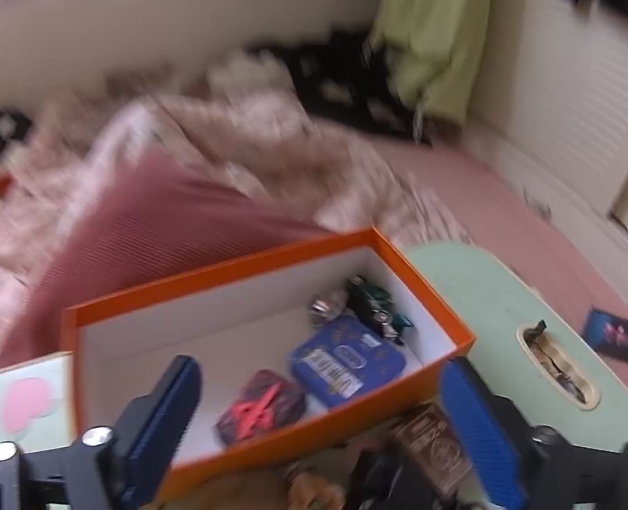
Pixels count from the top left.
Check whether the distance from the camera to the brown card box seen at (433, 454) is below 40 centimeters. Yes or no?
yes
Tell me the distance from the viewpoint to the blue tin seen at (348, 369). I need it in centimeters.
23.7 centimeters
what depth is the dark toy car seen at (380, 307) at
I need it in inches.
10.4 inches
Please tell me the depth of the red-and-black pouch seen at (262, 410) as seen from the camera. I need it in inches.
8.4 inches
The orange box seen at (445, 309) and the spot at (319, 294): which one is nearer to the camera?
the orange box seen at (445, 309)
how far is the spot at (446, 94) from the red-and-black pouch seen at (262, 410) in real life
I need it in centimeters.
89.8 centimeters
